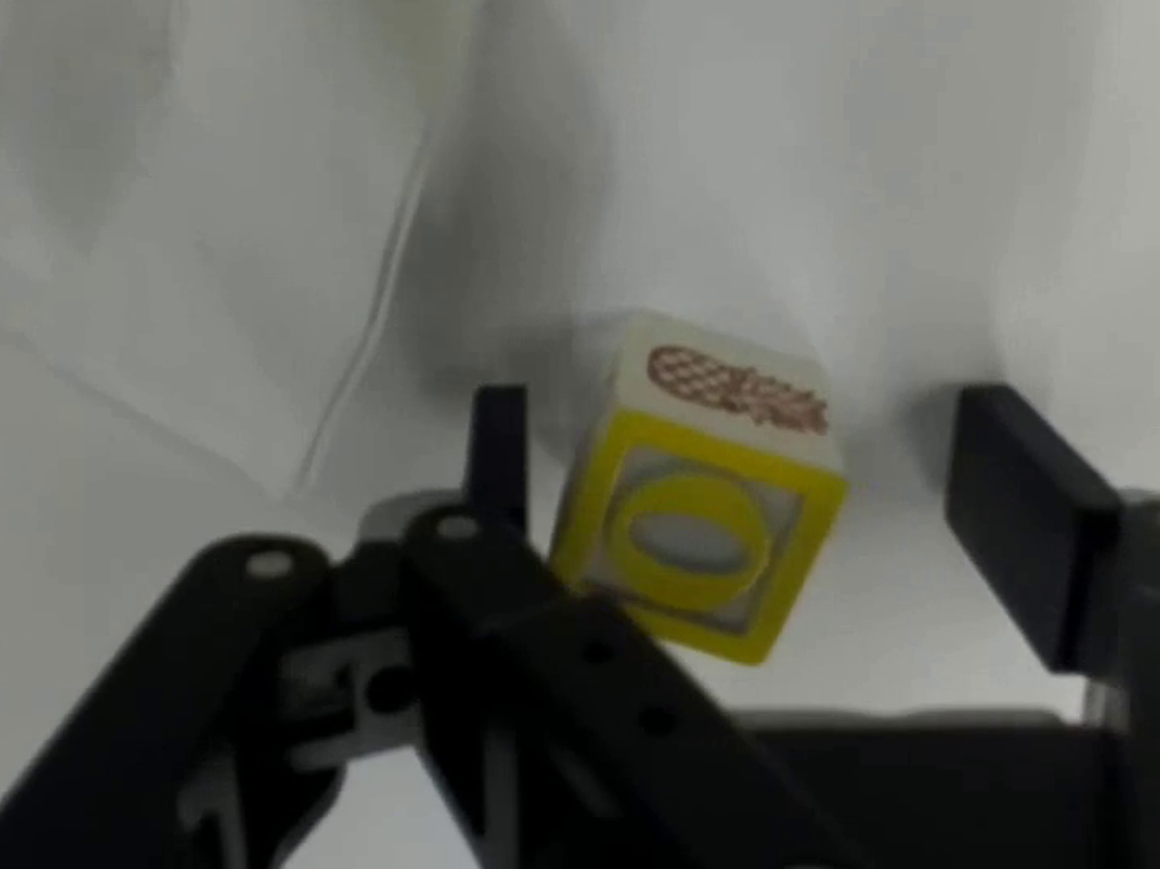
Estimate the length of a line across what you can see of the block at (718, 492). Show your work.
True span ≈ 3.1 cm
Edge pixels: (587, 444), (826, 533)
Span in pixels = √((826 − 587)² + (533 − 444)²) = 255 px
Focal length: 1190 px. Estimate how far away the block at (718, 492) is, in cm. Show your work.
Distance = focal length × true span ÷ span in pixels = 1190 × 3.1 ÷ 255 = 14.5 cm
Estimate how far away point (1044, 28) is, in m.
0.147
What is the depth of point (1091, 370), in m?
0.164
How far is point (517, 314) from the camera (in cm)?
17.0
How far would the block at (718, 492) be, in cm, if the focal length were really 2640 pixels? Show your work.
Distance = focal length × true span ÷ span in pixels = 2640 × 3.1 ÷ 255 = 32.1 cm
